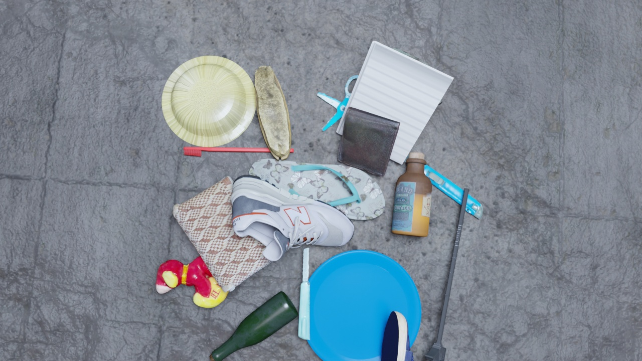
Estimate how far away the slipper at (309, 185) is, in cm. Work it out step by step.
Edges: (260, 159), (382, 213)
Physical size across the view ≈ 25.4 cm
Size in the image = √((382 − 260)² + (213 − 159)²) = 133 px
Focal length ≈ 460 px
Distance from the camera = focal length × physical size / size in the image = 460 × 25.4 / 133 = 87.8 cm
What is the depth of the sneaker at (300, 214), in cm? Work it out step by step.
Edges: (232, 188), (353, 235)
Physical size across the view ≈ 22.6 cm
Size in the image = √((353 − 232)² + (235 − 188)²) = 130 px
Distance from the camera = focal length × physical size / size in the image = 460 × 22.6 / 130 = 80.0 cm
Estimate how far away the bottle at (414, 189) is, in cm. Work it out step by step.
Edges: (418, 152), (409, 235)
Physical size across the view ≈ 15.8 cm
Size in the image = √((418 − 409)² + (235 − 152)²) = 83 px
Distance from the camera = focal length × physical size / size in the image = 460 × 15.8 / 83 = 87.6 cm
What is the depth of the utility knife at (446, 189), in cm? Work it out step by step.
Edges: (410, 153), (481, 216)
Physical size across the view ≈ 18.6 cm
Size in the image = √((481 − 410)² + (216 − 153)²) = 95 px
Distance from the camera = focal length × physical size / size in the image = 460 × 18.6 / 95 = 90.1 cm
